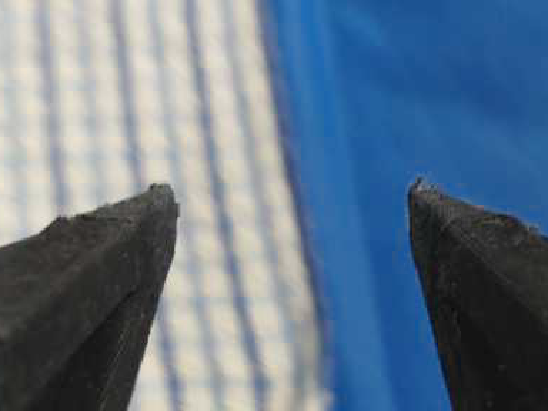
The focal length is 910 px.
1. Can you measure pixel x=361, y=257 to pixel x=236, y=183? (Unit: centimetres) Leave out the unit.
5.1
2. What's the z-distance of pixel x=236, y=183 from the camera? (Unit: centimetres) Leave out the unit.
32.1
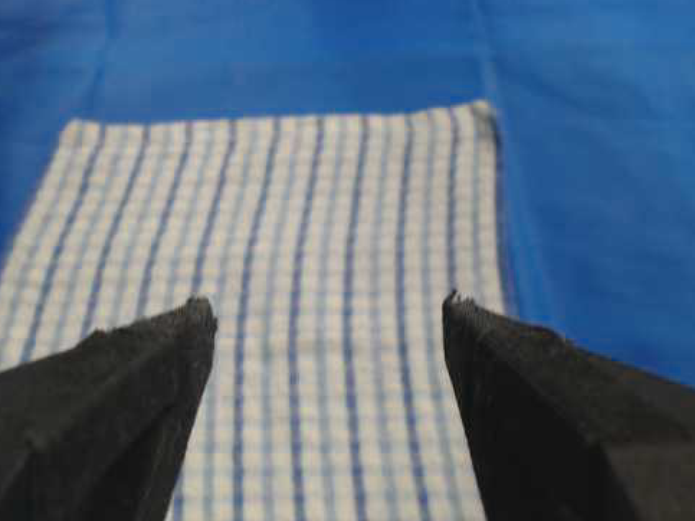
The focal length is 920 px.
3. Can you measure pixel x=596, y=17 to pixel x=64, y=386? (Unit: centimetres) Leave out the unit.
60.8
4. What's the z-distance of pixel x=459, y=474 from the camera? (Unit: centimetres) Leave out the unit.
40.4
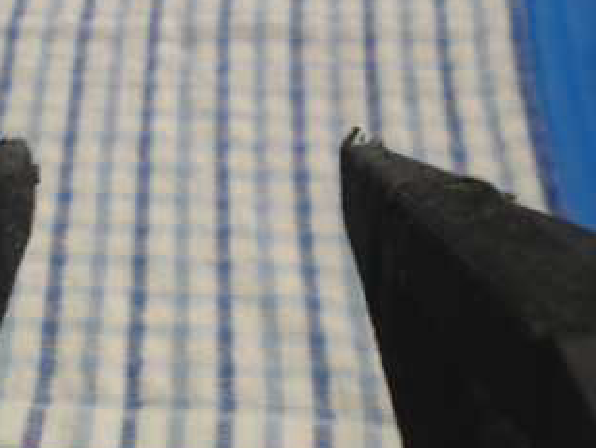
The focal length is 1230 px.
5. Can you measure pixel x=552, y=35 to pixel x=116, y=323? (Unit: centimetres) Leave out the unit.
20.3
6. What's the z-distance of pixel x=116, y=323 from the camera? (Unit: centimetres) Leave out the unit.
37.6
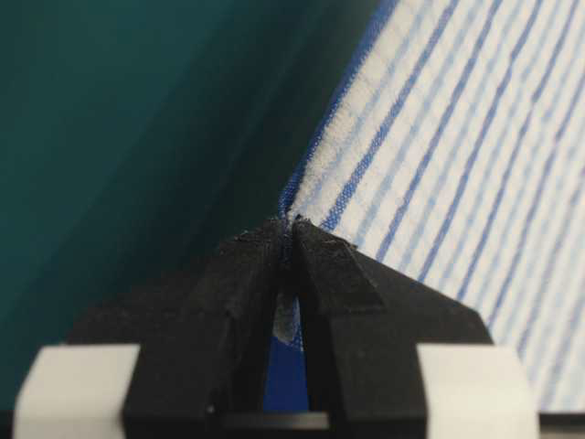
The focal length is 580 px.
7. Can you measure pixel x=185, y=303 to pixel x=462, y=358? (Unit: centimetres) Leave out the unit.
4.6
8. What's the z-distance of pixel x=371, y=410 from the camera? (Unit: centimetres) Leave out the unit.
7.2
